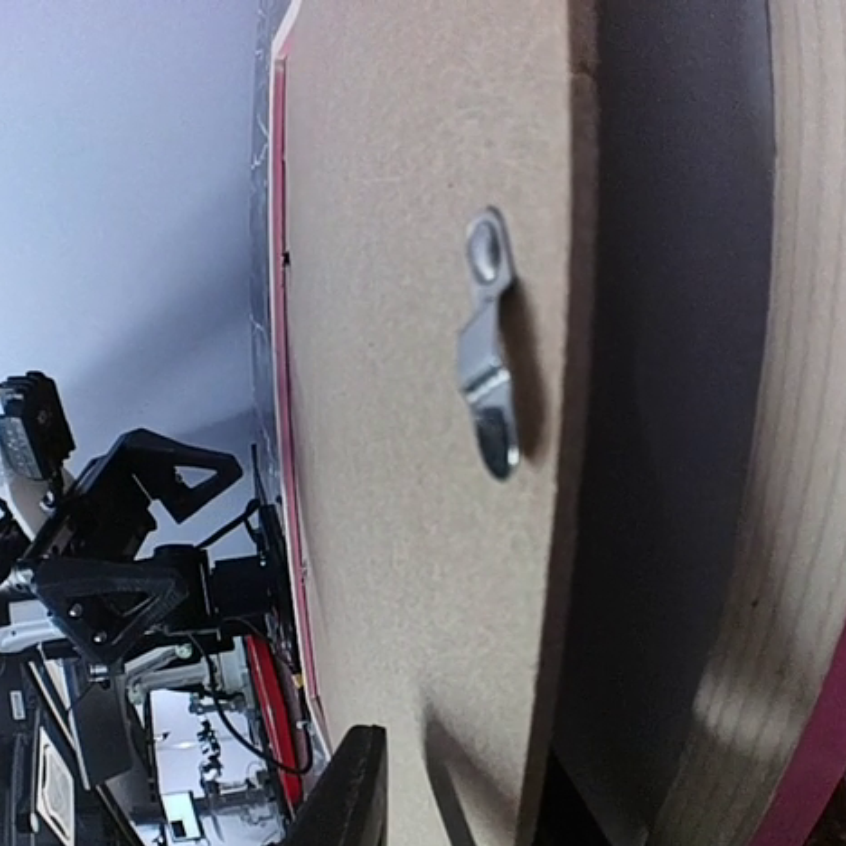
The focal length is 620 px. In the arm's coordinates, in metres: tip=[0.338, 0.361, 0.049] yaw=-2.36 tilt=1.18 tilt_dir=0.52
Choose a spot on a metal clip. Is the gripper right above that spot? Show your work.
Metal clip: pixel (483, 375)
Where the gripper would land: (451, 746)
Offset right in the image ≈ 0.015 m
Offset up in the image ≈ 0.062 m
Image right, in the arm's axes = (cos(yaw), sin(yaw)) = (cos(-2.36), sin(-2.36)) = (-0.710, -0.704)
Image up, in the arm's axes = (-sin(yaw), cos(yaw)) = (0.704, -0.710)
Move = offset right * image right + offset up * image up = 0.015 * (-0.710, -0.704) + 0.062 * (0.704, -0.710) = (0.033, -0.055) m
Target = tip + move = (0.338, 0.361) + (0.033, -0.055) = (0.371, 0.306) m
Length of the move = sqrt(0.033^2 + (-0.055)^2) = 0.064 m
Lined up (within 0.02 m)? 0.064 >= 0.02, so no
